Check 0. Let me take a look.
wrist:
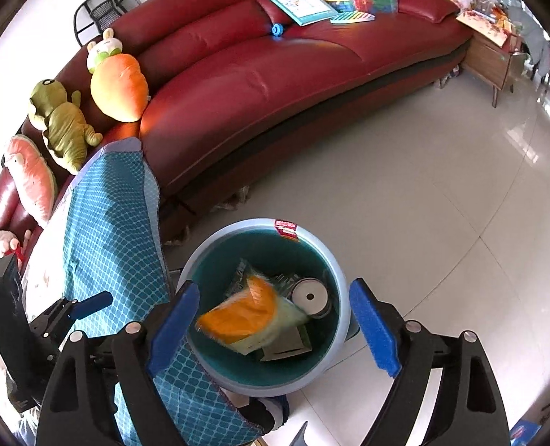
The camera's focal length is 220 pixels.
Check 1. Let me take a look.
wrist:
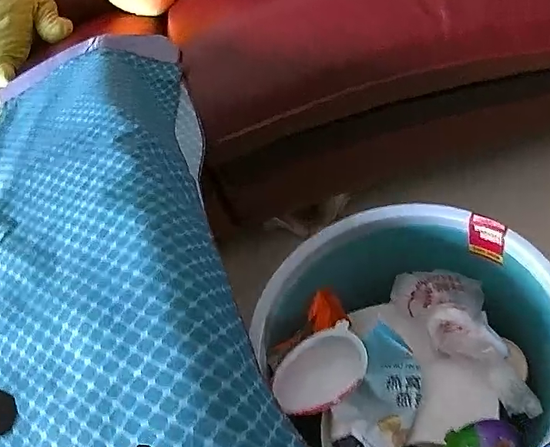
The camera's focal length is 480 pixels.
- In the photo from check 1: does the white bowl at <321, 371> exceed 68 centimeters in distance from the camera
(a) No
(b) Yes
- a
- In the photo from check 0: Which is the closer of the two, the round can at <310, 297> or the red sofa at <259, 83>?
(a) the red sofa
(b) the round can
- b
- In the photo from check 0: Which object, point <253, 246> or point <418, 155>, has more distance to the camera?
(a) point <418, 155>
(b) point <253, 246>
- a
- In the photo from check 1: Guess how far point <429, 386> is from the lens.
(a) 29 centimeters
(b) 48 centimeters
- a
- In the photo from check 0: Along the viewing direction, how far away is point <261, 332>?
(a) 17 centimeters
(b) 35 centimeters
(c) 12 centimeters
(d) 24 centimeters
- d
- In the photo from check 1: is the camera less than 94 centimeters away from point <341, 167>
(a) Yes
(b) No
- a
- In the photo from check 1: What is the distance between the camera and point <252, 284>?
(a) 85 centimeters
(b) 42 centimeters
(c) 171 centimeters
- a
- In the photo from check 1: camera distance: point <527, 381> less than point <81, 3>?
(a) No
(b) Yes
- b
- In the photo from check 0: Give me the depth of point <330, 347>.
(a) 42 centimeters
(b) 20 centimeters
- b
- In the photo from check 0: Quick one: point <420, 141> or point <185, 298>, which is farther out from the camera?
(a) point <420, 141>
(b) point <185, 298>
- a
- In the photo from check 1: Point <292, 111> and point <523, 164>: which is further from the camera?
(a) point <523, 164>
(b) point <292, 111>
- a
